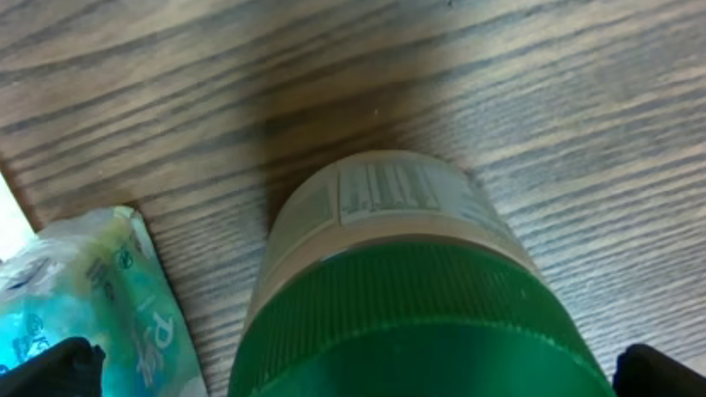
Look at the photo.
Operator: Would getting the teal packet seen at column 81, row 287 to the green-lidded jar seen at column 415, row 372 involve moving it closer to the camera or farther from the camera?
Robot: Closer.
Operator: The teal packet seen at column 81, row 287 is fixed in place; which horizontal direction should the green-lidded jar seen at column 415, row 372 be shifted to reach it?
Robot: Left.
